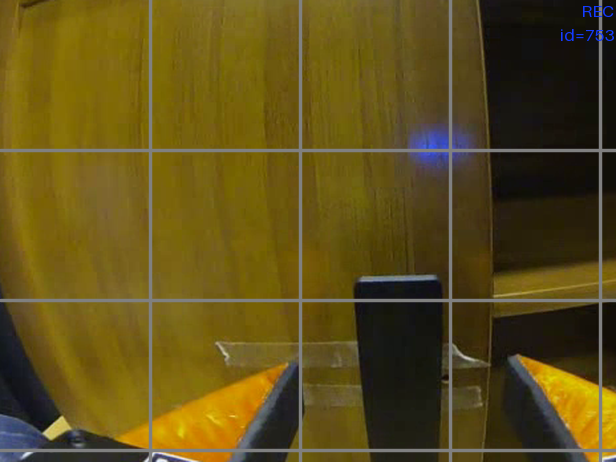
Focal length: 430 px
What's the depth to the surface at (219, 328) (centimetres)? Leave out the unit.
18.3

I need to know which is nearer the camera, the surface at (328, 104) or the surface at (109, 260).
surface at (328, 104)

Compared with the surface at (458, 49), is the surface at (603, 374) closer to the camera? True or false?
False

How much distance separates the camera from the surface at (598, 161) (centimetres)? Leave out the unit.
44.4

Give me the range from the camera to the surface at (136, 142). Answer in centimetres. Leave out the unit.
17.1

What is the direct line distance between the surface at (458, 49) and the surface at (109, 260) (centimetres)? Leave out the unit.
18.4

